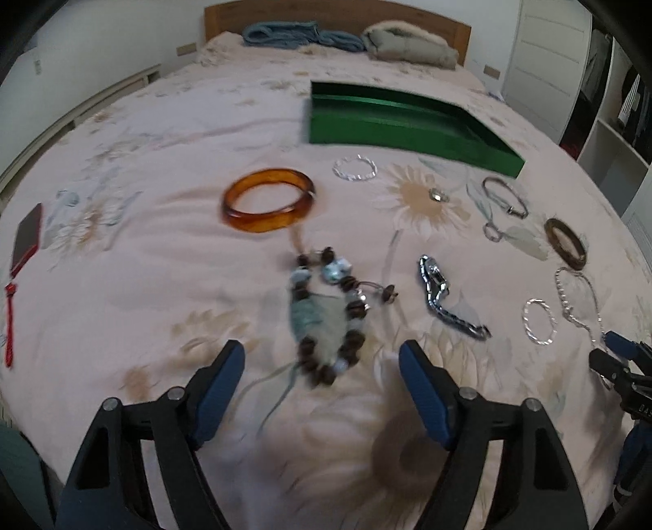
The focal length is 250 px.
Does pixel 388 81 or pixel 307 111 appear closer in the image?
pixel 307 111

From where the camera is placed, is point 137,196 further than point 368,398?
Yes

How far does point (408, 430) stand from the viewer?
9.7cm

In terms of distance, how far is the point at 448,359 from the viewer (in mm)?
120

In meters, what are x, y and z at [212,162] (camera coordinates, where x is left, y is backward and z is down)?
(0.118, -0.229, -0.119)

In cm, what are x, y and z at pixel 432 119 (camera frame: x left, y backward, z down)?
(-19.6, -35.5, -27.9)

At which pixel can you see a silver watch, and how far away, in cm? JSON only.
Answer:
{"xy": [435, 274], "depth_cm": 15.4}

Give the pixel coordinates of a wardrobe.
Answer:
(611, 102)

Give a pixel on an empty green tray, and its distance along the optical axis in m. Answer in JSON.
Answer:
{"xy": [408, 135], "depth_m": 0.233}

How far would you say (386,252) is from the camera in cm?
16.4

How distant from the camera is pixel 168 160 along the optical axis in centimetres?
23.9

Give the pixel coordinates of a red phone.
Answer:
(26, 238)

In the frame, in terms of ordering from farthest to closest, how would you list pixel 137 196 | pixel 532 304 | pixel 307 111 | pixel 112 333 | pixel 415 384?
pixel 307 111, pixel 137 196, pixel 532 304, pixel 112 333, pixel 415 384

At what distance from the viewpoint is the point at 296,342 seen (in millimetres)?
131

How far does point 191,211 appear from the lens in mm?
183

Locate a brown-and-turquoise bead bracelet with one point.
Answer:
[326,318]

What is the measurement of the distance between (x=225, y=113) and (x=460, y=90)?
3.197 ft

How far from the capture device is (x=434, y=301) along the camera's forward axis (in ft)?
0.47

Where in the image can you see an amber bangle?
(266, 199)

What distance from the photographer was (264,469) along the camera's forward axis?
0.294 ft

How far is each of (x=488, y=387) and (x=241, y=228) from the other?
191mm

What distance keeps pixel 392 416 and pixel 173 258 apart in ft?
0.56

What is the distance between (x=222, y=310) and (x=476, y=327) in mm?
156
